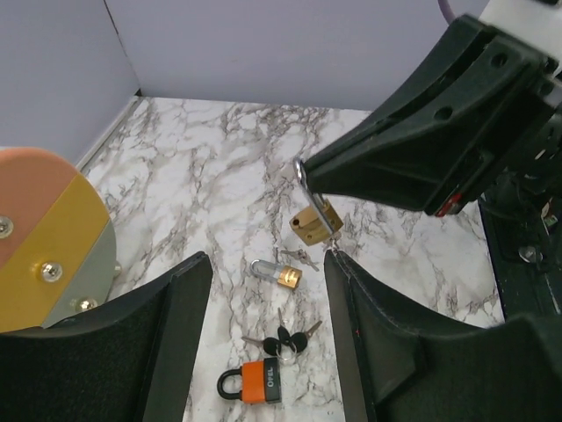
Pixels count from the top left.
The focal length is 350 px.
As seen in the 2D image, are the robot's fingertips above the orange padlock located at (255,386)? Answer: yes
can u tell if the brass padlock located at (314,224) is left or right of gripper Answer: right
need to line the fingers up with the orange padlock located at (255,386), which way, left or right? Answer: left
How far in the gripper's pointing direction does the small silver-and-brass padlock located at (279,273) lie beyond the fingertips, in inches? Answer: ~6.5 inches
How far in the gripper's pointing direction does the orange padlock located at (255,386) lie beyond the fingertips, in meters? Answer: ~0.016 meters
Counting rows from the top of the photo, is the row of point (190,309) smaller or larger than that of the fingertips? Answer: larger
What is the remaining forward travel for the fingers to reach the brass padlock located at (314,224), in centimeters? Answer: ~5.4 centimeters
